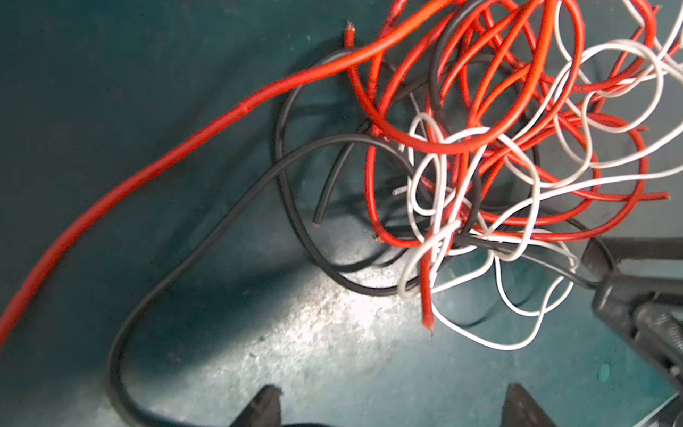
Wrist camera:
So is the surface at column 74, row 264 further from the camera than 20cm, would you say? No.
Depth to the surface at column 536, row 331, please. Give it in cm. 18.5cm from the camera.
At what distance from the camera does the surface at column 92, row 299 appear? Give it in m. The camera is 0.116m from the surface at column 92, row 299.
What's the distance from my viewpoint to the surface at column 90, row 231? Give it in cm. 11.3cm, roughly.
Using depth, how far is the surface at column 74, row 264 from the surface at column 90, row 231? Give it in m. It comes to 0.010m.
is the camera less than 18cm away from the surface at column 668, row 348 Yes.
